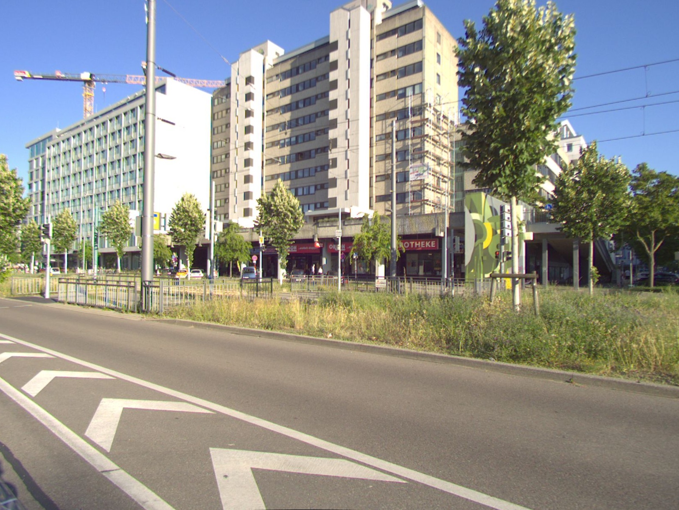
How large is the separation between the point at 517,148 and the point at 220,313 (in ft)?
24.3

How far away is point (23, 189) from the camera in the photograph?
78.5 feet

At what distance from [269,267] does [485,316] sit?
56.0 m

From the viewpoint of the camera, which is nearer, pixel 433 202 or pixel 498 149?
pixel 498 149

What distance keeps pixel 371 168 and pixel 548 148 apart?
53.3 metres

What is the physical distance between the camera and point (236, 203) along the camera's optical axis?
236 feet

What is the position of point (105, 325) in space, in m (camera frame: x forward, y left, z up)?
(10.11, 5.81, -1.69)

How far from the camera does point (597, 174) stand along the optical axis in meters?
17.3

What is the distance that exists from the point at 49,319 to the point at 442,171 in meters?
54.3

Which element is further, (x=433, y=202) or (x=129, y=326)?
(x=433, y=202)

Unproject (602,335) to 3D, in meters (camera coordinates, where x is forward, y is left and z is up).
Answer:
(6.88, -4.06, -1.20)

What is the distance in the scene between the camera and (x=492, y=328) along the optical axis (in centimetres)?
704

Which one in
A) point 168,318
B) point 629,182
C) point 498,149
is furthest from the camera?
point 629,182

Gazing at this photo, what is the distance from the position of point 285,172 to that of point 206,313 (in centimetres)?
6032

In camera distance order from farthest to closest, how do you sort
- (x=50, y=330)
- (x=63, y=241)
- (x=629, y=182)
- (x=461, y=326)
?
(x=63, y=241)
(x=629, y=182)
(x=50, y=330)
(x=461, y=326)

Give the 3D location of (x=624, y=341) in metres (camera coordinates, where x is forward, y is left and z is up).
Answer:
(6.35, -4.05, -1.20)

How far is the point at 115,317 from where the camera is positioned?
1149 centimetres

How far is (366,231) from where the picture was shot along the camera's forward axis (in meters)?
44.7

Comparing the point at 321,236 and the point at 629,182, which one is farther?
the point at 321,236

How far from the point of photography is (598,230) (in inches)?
690

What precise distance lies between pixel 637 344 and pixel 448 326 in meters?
2.88

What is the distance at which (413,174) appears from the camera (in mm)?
54709

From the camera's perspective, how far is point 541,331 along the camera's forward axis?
21.2ft
